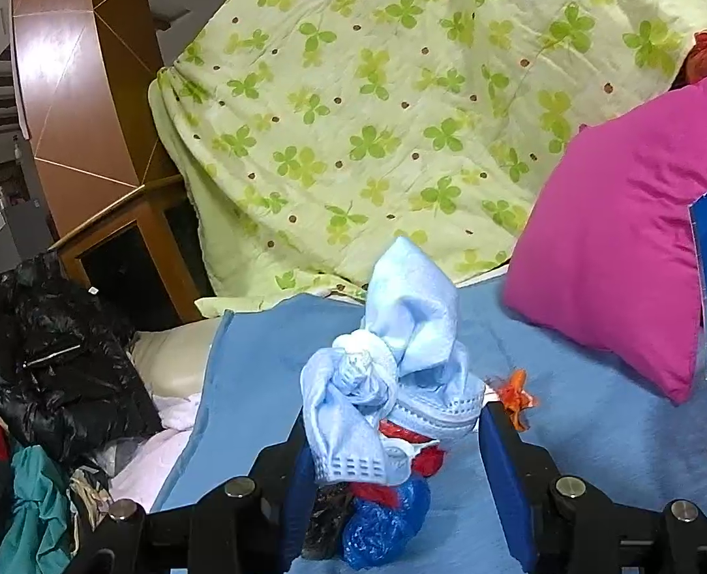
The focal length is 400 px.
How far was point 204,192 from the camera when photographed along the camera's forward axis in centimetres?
106.9

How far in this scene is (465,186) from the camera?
939mm

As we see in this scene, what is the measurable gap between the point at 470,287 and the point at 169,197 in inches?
32.74

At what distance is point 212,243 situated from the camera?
1.114m

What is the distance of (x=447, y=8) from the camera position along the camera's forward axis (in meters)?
0.860

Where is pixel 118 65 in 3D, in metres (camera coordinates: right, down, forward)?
(-0.682, -0.627, 0.862)

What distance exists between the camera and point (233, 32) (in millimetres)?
962

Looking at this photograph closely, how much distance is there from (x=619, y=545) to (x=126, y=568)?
93 mm

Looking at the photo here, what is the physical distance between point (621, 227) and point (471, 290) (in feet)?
1.328

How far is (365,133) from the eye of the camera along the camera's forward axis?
3.257 ft

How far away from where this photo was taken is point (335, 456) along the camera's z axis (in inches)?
3.72

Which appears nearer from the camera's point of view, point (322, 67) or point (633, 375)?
point (633, 375)

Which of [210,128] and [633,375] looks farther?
[210,128]

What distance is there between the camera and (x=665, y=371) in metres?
0.323

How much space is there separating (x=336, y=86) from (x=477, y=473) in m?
0.960

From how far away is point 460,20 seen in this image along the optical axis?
83.8 cm

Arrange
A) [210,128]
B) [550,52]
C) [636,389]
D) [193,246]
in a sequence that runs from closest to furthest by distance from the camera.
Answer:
[636,389] → [550,52] → [210,128] → [193,246]

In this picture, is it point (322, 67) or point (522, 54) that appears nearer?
point (522, 54)

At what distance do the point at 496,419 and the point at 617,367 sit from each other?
411mm

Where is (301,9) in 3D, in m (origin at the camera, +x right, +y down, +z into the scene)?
(-0.167, -0.775, 0.918)

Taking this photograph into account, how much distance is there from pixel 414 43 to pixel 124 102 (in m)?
0.796

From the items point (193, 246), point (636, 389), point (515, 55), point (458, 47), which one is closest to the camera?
point (636, 389)

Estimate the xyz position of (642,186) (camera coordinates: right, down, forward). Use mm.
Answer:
(323, -121, 357)
